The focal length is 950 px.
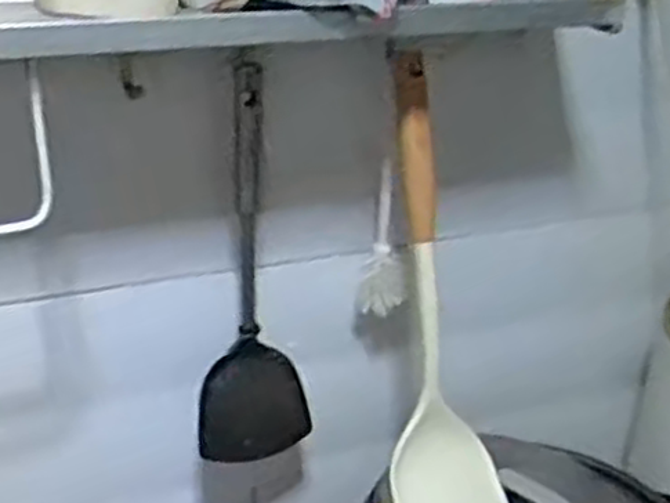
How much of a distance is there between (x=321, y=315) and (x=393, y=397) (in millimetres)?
109

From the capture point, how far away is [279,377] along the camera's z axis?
0.766m

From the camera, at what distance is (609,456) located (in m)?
1.106

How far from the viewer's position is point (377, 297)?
79.9cm

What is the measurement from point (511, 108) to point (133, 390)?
488 millimetres

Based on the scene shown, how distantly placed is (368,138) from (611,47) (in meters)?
0.266

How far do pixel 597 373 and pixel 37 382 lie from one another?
2.089ft

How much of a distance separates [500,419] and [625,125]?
465mm

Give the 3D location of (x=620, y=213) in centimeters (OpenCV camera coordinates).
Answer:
(29.0, -3.9, 96.8)

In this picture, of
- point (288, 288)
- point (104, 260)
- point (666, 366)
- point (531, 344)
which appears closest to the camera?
point (104, 260)

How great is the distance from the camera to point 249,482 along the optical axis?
870 mm

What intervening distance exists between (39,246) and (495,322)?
650 millimetres

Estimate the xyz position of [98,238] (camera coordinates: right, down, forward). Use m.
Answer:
(-0.177, -0.010, 0.705)

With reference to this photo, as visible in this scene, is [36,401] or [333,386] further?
[333,386]

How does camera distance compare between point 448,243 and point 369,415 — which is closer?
point 369,415

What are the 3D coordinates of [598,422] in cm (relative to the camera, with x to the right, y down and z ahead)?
(30.5, 19.8, 110.3)

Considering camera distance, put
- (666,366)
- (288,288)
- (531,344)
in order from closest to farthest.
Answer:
(288,288), (666,366), (531,344)

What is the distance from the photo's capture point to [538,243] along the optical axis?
107.9cm

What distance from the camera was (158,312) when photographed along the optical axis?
75.1 centimetres

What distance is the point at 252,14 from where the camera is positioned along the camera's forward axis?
57.1 centimetres

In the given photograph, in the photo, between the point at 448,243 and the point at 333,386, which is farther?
the point at 448,243

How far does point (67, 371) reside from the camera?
73.5 centimetres

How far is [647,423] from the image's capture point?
1049 mm
